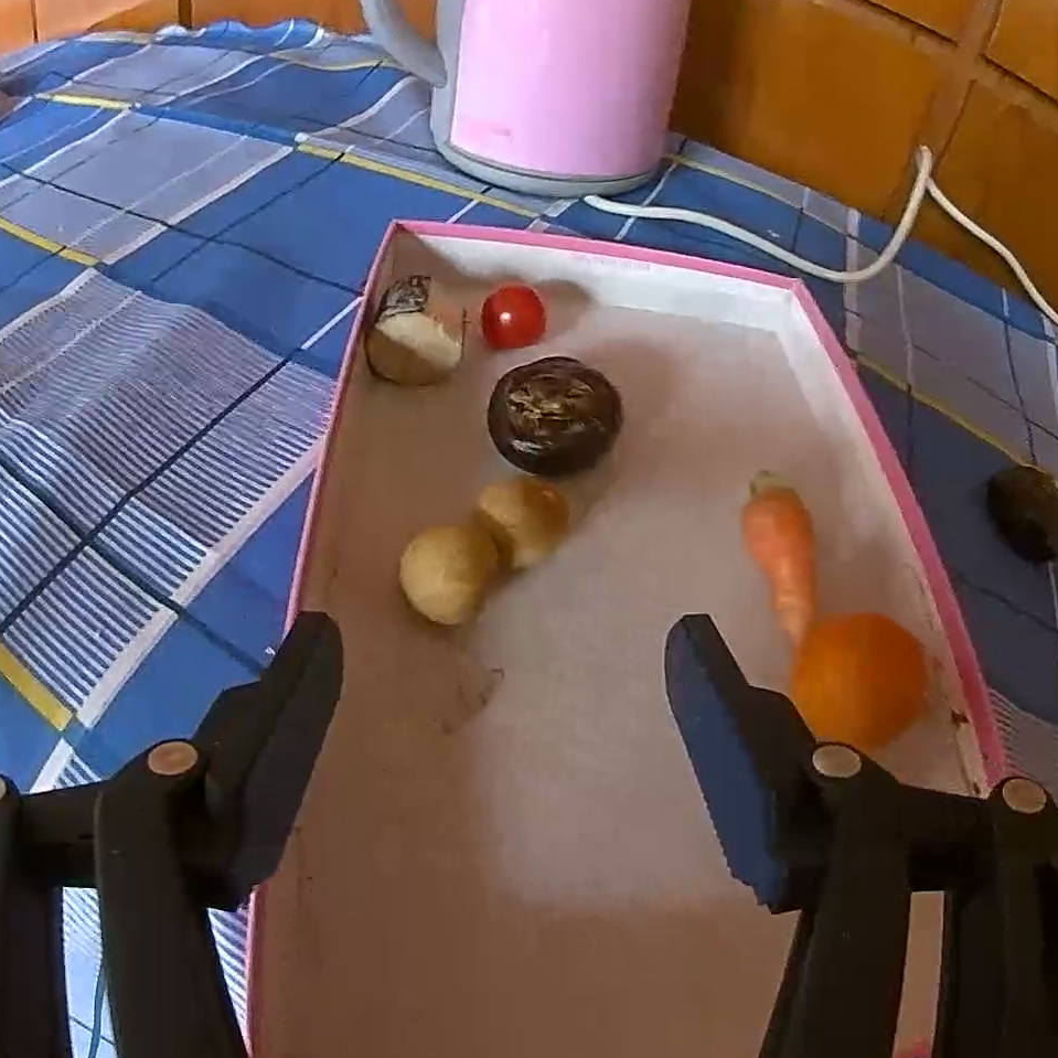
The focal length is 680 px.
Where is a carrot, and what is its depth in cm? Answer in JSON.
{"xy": [783, 549], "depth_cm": 19.3}
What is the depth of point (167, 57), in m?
0.51
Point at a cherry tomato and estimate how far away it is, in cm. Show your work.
Location: (513, 314)
Edges: (513, 282), (513, 350)
Size in the image = 350 - 282 = 68 px
Physical size ~ 2.6 cm
Depth = focal length * physical size / size in the image = 680 * 2.6 / 68 = 26.0 cm
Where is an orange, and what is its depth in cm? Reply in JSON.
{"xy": [861, 679], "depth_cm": 14.6}
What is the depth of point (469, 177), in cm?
36.6
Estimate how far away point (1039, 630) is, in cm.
20.8
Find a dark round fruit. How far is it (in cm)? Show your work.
Location: (554, 414)
Edges: (487, 417), (622, 417)
Size in the image = 622 - 487 = 135 px
Physical size ~ 4.3 cm
Depth = focal length * physical size / size in the image = 680 * 4.3 / 135 = 21.7 cm
